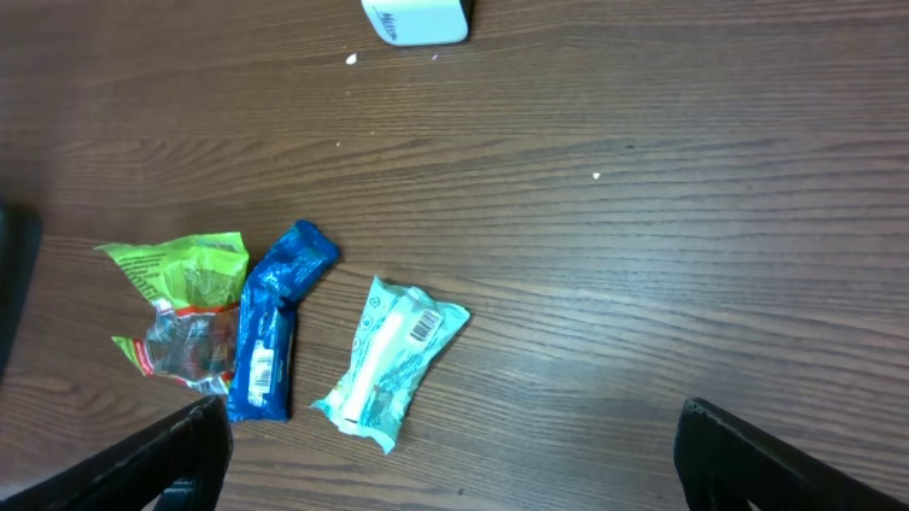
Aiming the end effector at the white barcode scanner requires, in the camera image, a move up.
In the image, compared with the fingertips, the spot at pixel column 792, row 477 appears lower.
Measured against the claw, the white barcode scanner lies left.
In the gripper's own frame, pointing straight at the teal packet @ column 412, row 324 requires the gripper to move down.
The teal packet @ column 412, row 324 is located 25.6 centimetres from the end effector's fingertips.
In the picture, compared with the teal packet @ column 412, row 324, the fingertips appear lower.
